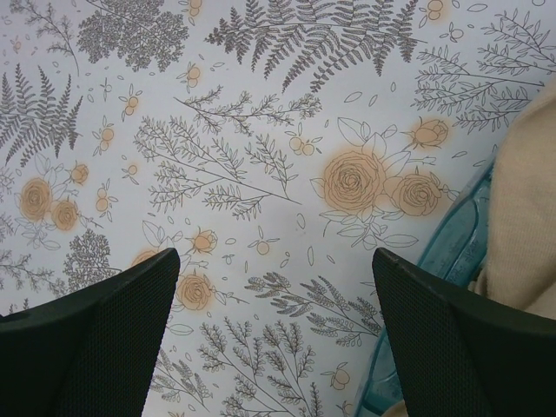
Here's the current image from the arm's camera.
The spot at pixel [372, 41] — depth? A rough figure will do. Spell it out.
twenty-three centimetres
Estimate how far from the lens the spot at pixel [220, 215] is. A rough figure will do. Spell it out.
twenty-five centimetres
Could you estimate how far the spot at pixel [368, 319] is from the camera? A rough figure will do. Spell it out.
twenty-two centimetres
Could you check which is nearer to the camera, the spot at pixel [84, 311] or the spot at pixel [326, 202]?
the spot at pixel [84, 311]
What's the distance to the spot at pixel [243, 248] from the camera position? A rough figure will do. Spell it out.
twenty-five centimetres
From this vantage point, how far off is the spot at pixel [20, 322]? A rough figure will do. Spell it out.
seven centimetres
